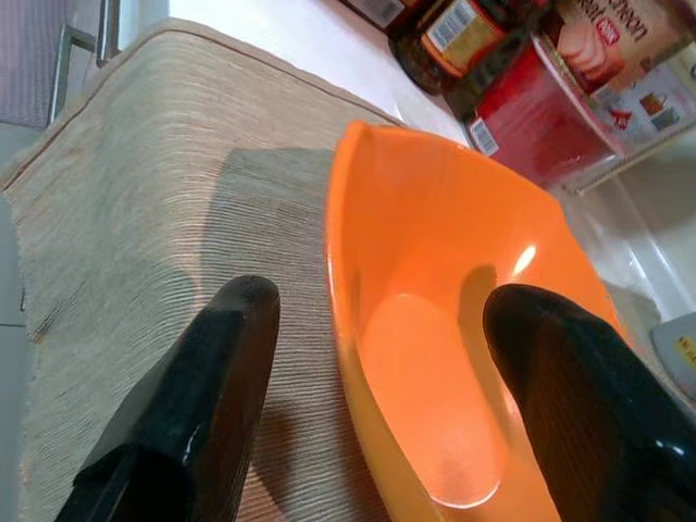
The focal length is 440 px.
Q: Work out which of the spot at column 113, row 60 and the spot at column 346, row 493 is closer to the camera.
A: Closer: the spot at column 346, row 493
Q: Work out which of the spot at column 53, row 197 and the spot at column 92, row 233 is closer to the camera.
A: Closer: the spot at column 92, row 233
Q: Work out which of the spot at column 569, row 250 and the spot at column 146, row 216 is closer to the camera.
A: Closer: the spot at column 146, row 216
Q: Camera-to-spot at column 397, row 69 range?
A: 364mm.
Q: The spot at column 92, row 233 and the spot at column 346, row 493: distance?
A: Straight line: 150mm.
